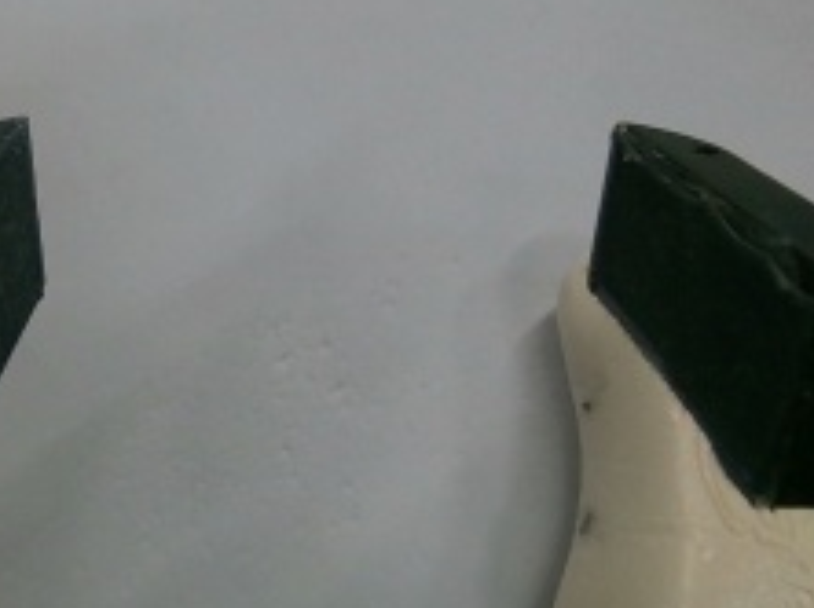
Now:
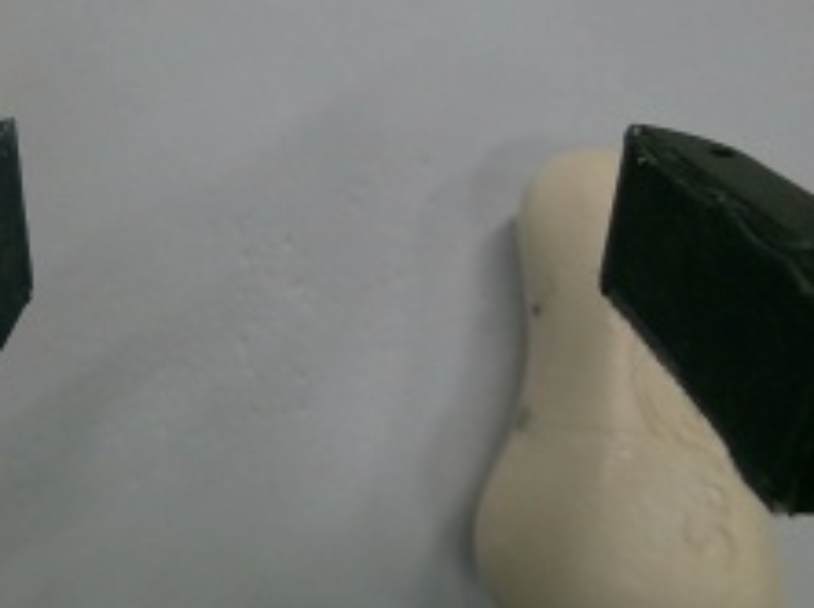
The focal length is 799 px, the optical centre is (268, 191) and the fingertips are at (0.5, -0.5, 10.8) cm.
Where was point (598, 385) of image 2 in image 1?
[666, 483]
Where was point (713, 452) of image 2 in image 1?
[794, 550]
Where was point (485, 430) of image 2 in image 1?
[545, 538]
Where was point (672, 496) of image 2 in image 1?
[762, 601]
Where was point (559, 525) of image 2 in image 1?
out of view
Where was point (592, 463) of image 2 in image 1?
[671, 567]
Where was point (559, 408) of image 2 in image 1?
[626, 509]
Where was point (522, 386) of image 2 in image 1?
[580, 489]
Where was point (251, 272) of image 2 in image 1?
[289, 376]
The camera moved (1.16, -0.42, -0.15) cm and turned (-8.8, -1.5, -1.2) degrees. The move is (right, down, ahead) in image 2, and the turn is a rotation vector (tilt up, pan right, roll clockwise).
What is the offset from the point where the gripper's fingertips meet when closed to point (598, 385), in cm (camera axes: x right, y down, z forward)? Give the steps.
Match in image 1: (666, 483)
Lens distortion: small
With the camera's turn undone = (666, 483) rotated by (8.8, 1.5, 1.2) degrees = (670, 361)
Disparity in x = 670 − 598 = 72 px
Pixels from centre = 670 − 268 = 402 px
Depth = (focal length × move right − pixels from centre × move ahead) / disparity = (799 × 1.16 − 402 × (-0.15)) / 72 = (926.84 − (-60.3)) / 72 = 987.14 / 72 = 13.7 cm
Right of the camera = (x − centre x) × depth / focal length = (598 − 268) × 13.7 / 799 = 5.7 cm
Down from the camera = (y − centre y) × depth / focal length = (385 − 191) × 13.7 / 799 = 3.3 cm
From the fingertips = (right, down, depth) − fingertips = (5.7, 3.3, 13.7) − (0.5, -0.5, 10.8) = (5.2, 3.8, 2.9) cm
Between the fingers? no
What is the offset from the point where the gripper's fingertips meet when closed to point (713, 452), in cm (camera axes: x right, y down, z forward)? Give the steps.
Match in image 1: (794, 550)
Lens distortion: small
With the camera's turn undone = (794, 550) rotated by (8.8, 1.5, 1.2) degrees = (788, 426)
Disparity in x = 788 − 713 = 75 px
Pixels from centre = 788 − 268 = 520 px
Depth = (focal length × move right − pixels from centre × move ahead) / disparity = (799 × 1.16 − 520 × (-0.15)) / 75 = (926.84 − (-78)) / 75 = 1004.84 / 75 = 13.4 cm
Right of the camera = (x − centre x) × depth / focal length = (713 − 268) × 13.4 / 799 = 7.5 cm
Down from the camera = (y − centre y) × depth / focal length = (452 − 191) × 13.4 / 799 = 4.4 cm
From the fingertips = (right, down, depth) − fingertips = (7.5, 4.4, 13.4) − (0.5, -0.5, 10.8) = (7.0, 4.9, 2.6) cm
Between the fingers? no
